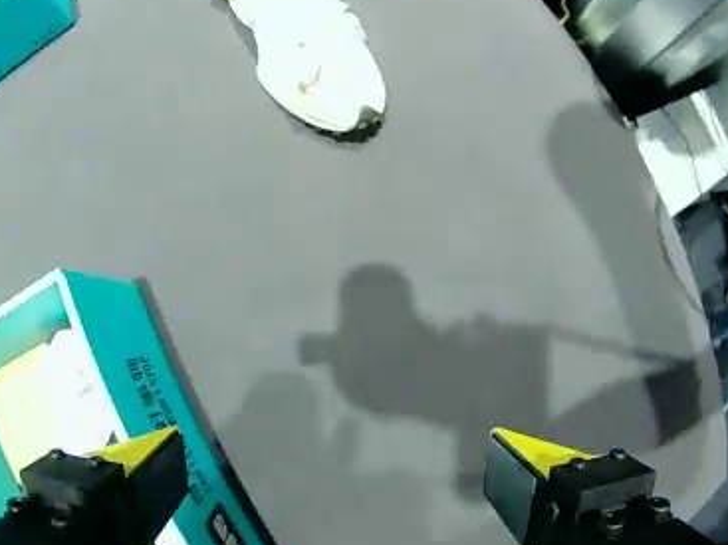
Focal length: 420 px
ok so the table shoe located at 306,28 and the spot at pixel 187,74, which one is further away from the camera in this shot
The more distant is the spot at pixel 187,74.
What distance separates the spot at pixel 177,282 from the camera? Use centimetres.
Depth: 39.7 cm.
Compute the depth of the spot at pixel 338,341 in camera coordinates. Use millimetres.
Close to 403 mm.
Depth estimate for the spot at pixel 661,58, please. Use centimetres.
61.5 cm from the camera.
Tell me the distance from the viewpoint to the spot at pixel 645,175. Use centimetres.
Roughly 44.7 cm.
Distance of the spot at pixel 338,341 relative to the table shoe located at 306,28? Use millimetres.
Somewhere around 306 mm.
